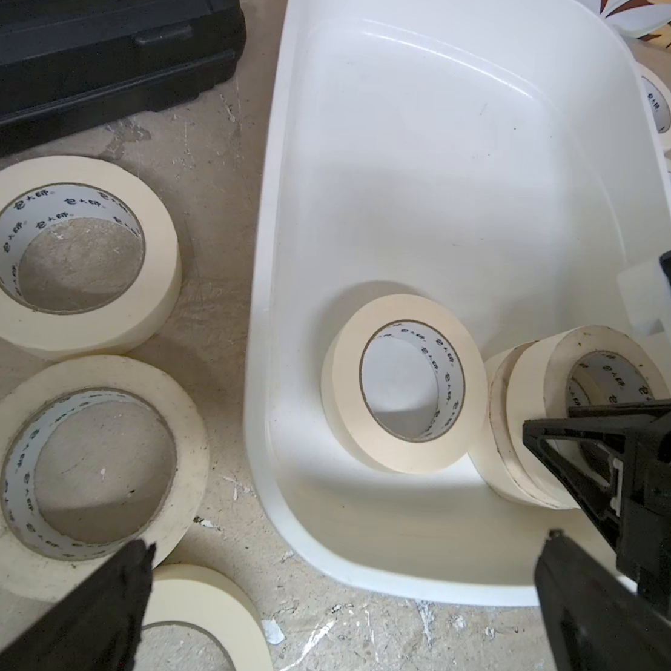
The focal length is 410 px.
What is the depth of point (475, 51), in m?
0.42
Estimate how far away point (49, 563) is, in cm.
19.7
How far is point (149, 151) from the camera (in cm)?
30.8
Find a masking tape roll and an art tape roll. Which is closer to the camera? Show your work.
Masking tape roll: at (409, 319), depth: about 29.3 cm
Art tape roll: at (49, 191), depth: about 24.7 cm
Depths: 24.7 < 29.3
Closer: art tape roll
